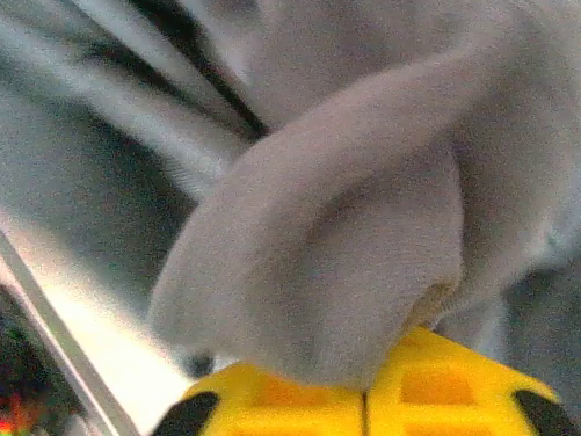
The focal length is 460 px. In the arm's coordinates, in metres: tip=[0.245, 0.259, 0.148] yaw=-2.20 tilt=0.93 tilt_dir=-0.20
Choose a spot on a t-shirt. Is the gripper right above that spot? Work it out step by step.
T-shirt: pixel (362, 227)
Spot straight below the gripper: (363, 342)
Offset right in the image ~ 0.015 m
Offset up in the image ~ 0.016 m
Image right, in the arm's axes = (cos(yaw), sin(yaw)) = (cos(-2.20), sin(-2.20)) = (-0.589, -0.808)
Image up, in the arm's axes = (-sin(yaw), cos(yaw)) = (0.808, -0.589)
Move = offset right * image right + offset up * image up = 0.015 * (-0.589, -0.808) + 0.016 * (0.808, -0.589) = (0.004, -0.022) m
Goal = tip + move = (0.245, 0.259) + (0.004, -0.022) = (0.249, 0.237) m
Distance to move = sqrt(0.004**2 + (-0.022)**2) = 0.022 m
Lined up (within 0.02 m)? 0.022 >= 0.02, so no
